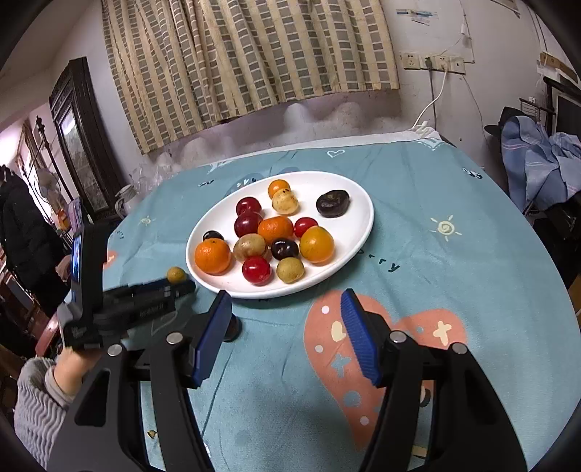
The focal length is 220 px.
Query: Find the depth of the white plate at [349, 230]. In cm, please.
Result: 27.1cm.
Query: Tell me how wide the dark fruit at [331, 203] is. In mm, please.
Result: 45mm.
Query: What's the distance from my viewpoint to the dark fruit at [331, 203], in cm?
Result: 29.3cm.
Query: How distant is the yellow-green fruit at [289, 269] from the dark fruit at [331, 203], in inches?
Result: 4.7in.
